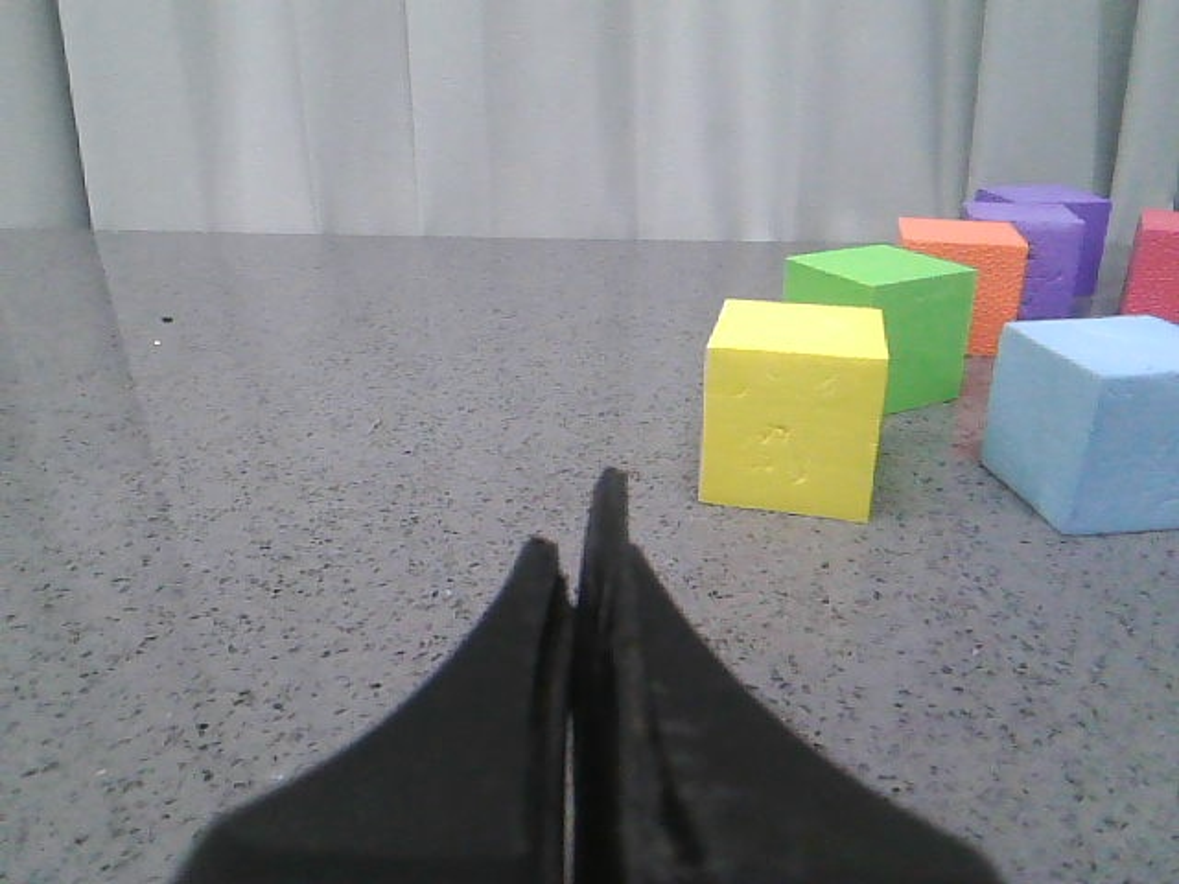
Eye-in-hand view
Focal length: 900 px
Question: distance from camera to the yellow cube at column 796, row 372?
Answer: 0.305 m

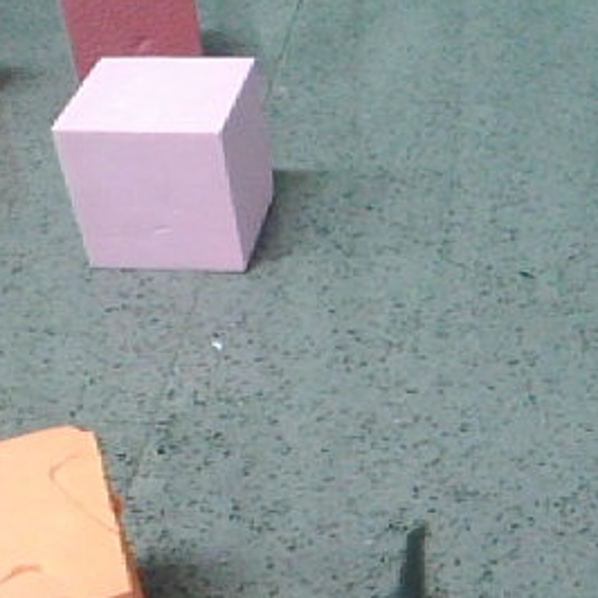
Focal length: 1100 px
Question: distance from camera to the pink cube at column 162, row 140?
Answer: 0.393 m

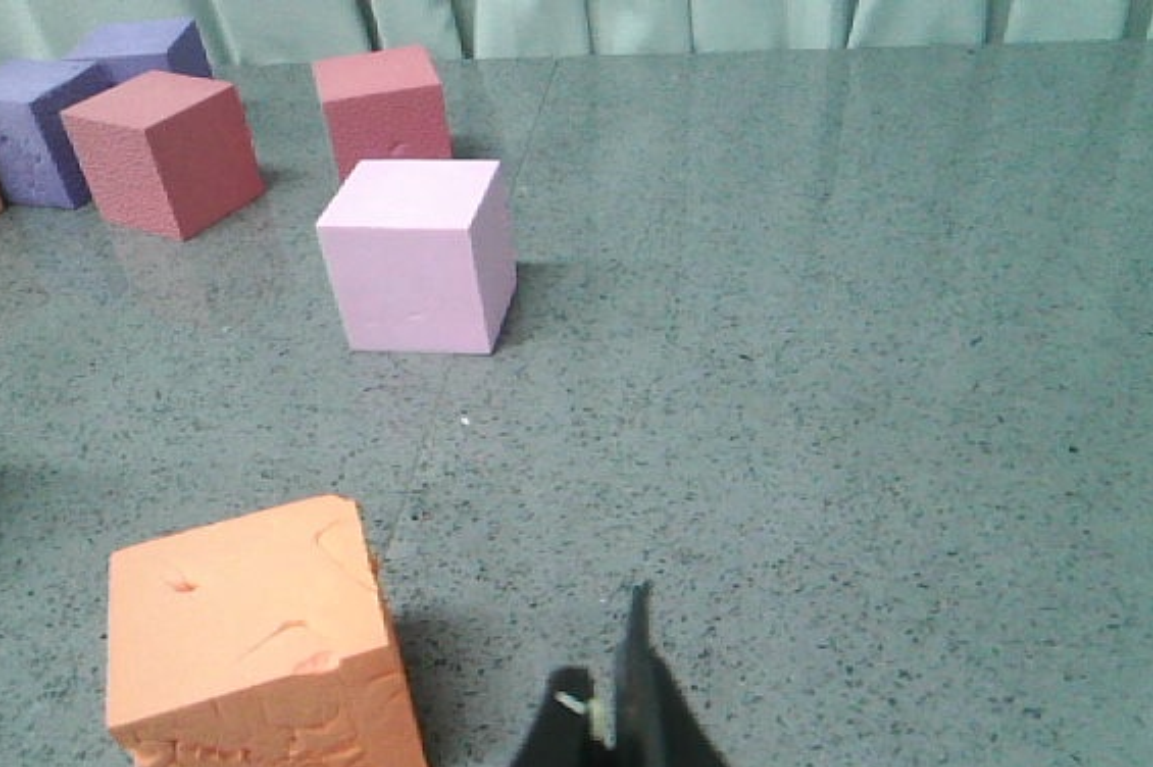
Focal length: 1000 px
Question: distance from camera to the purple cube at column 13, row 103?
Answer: 0.518 m

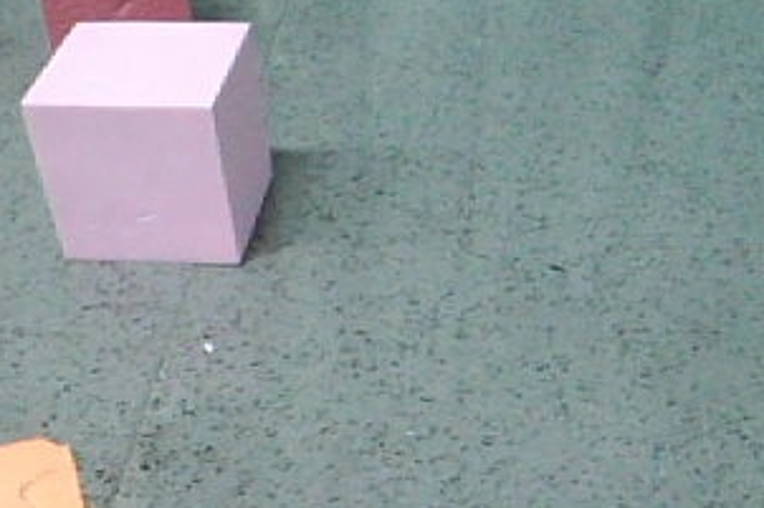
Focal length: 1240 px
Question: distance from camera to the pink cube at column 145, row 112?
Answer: 0.390 m

